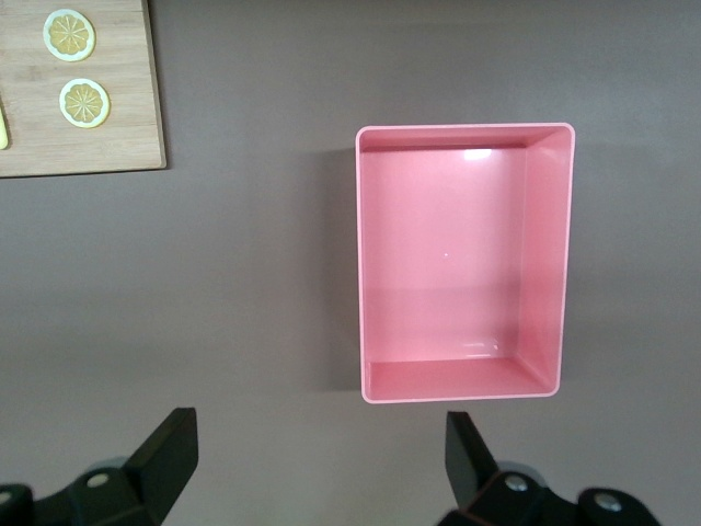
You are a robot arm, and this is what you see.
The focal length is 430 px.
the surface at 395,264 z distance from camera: 58.2 centimetres
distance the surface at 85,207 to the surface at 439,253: 47.7 centimetres
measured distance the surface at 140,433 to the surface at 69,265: 26.1 centimetres
